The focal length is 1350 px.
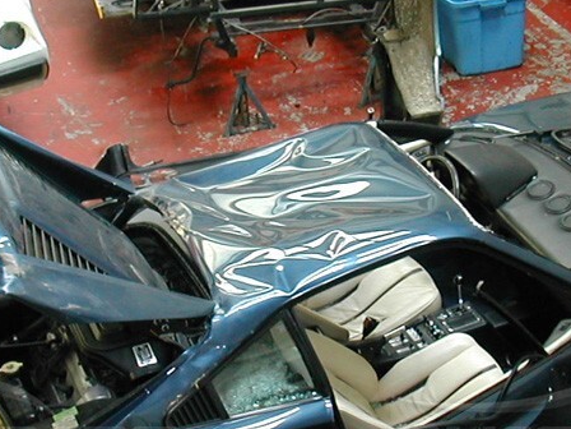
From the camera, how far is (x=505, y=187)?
4.54 metres

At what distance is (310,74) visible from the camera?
708cm

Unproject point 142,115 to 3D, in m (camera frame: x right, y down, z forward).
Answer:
(-0.72, -0.50, 6.79)

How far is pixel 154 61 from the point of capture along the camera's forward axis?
286 inches

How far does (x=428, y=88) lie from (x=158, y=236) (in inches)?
96.3

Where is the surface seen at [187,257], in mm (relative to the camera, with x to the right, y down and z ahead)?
(-292, 128, 4036)

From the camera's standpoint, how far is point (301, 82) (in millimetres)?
7014

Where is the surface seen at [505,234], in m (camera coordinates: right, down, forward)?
(0.74, 0.07, 4.56)

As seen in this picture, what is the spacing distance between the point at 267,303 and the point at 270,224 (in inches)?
16.3

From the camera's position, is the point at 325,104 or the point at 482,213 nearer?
the point at 482,213

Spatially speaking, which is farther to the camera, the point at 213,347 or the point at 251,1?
the point at 251,1

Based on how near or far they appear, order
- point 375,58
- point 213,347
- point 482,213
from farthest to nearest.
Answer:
point 375,58 → point 482,213 → point 213,347

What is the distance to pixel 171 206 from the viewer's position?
429 centimetres

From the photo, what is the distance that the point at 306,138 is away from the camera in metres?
4.64

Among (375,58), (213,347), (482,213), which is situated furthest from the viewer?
(375,58)

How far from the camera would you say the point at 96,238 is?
388 centimetres

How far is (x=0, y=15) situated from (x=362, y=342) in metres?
2.86

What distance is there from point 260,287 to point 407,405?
0.67m

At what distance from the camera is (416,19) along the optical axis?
21.3ft

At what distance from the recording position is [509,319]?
432 centimetres

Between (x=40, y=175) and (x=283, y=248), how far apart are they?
3.07 ft

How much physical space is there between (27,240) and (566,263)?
1750 millimetres
